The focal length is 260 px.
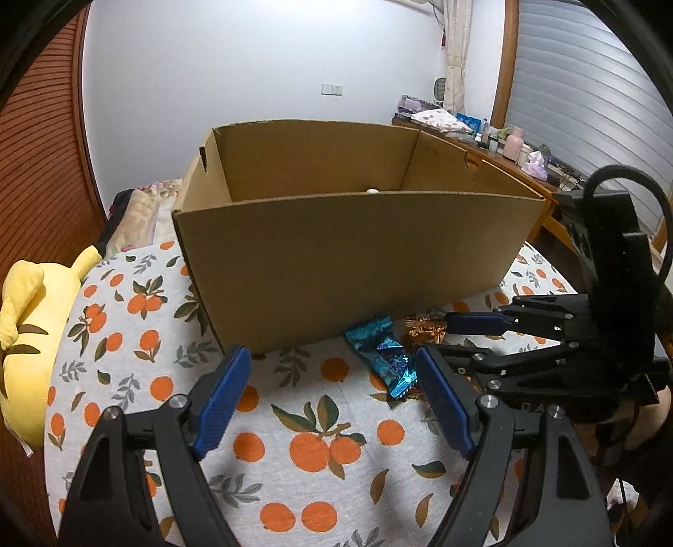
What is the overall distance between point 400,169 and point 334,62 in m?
1.799

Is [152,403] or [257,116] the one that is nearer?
[152,403]

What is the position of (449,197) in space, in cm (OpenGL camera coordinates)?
(6.6, 4.8, -13.4)

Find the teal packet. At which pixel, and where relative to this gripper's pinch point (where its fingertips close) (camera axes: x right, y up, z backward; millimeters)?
(385, 358), offset (37, -22, -48)

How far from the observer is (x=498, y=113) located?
1.318 m

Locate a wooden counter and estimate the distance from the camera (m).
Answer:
(505,160), 1.231 m

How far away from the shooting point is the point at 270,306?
14.8cm

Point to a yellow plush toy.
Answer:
(30, 337)

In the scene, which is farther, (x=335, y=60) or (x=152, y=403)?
(x=335, y=60)

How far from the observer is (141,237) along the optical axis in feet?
2.009

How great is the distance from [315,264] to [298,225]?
1.09 inches

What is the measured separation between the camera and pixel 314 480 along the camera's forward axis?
0.389 ft

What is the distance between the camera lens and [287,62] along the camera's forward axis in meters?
1.331

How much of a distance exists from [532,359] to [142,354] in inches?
10.61

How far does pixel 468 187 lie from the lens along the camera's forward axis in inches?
10.99

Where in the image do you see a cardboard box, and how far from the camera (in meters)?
[337,257], 0.138 meters

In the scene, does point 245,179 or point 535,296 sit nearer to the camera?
point 535,296

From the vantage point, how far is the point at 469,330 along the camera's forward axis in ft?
0.601

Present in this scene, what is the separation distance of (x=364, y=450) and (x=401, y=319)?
4.65 inches

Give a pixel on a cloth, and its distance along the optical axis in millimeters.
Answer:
(295,455), 130 millimeters

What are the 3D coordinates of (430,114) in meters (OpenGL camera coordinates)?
(0.715, 1.241, -1.562)

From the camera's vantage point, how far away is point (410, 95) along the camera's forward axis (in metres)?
1.790
